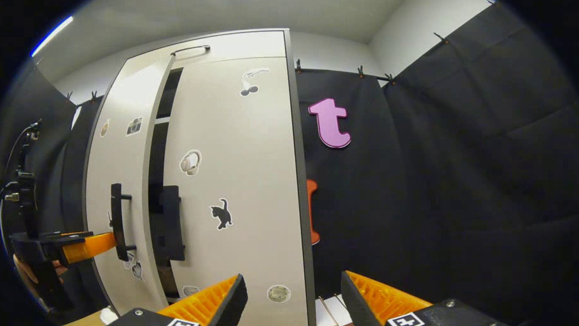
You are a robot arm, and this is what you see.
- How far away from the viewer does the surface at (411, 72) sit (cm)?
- 82.0 centimeters
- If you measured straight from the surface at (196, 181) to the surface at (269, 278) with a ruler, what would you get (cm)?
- 24.3 centimeters
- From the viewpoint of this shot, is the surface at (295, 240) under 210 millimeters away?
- no
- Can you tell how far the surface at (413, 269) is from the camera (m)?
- 0.696 meters
